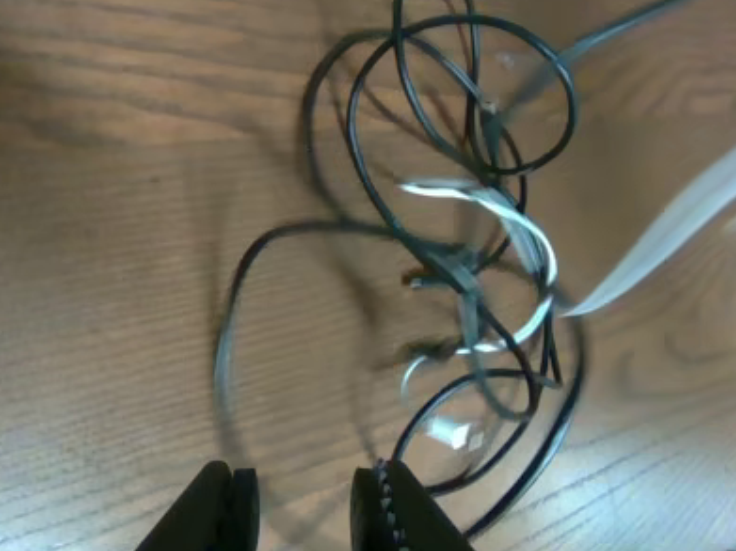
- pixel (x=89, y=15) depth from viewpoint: 0.25 metres
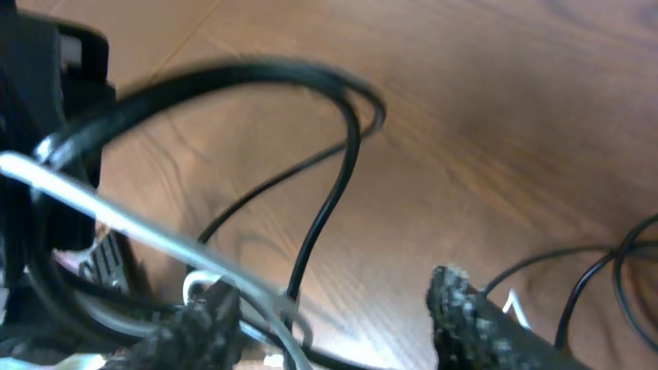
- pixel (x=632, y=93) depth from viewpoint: 0.30 metres
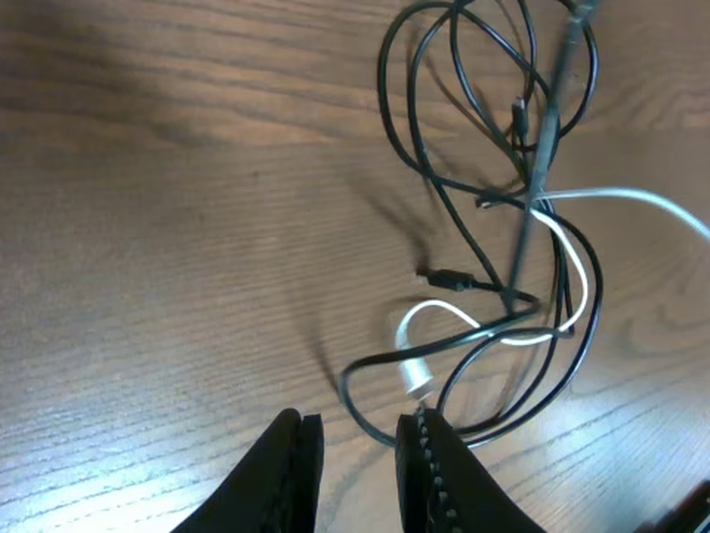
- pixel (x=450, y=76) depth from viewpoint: 0.35 metres
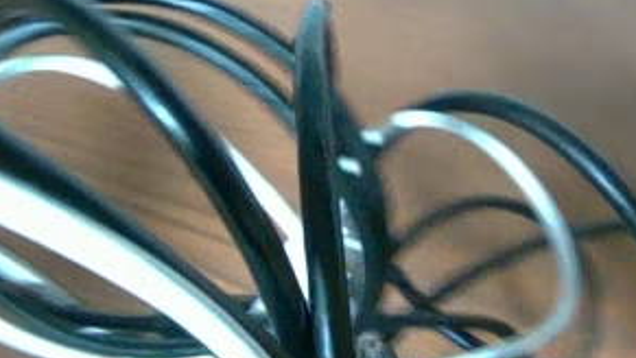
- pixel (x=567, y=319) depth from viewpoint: 0.32 metres
